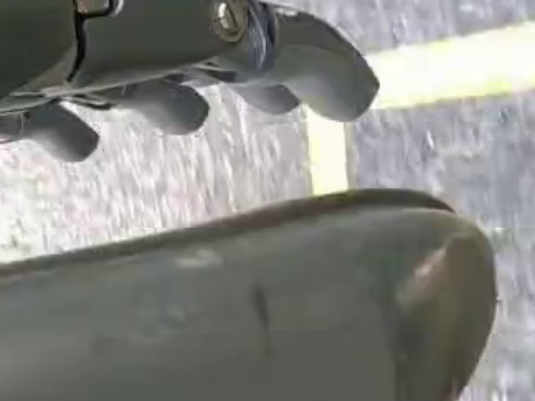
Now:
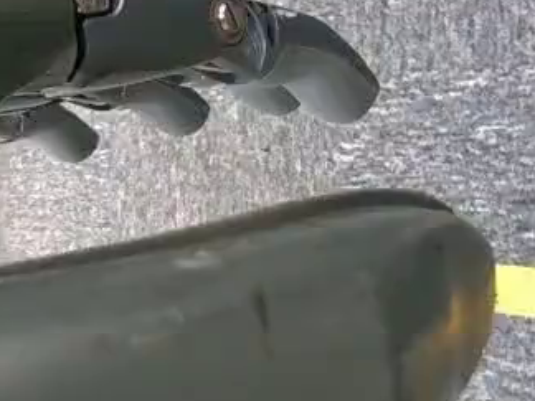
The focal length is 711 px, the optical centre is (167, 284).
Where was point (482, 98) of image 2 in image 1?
out of view
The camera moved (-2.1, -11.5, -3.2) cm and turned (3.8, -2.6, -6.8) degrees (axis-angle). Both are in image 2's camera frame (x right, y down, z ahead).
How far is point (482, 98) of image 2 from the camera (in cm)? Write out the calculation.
Match in image 1: out of view, so can't triangulate
Estimated depth: about 62.8 cm
